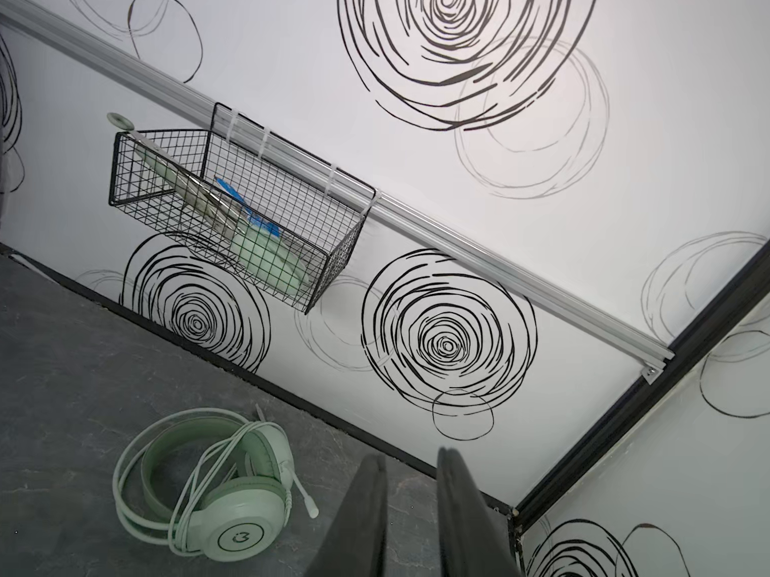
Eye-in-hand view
in-hand camera vertical offset from the gripper's centerline to the mint-green headphones	13.1 inches down.
distance from camera to the mint-green headphones	15.4 inches.
the mint-green headphones left/right of gripper	Left.
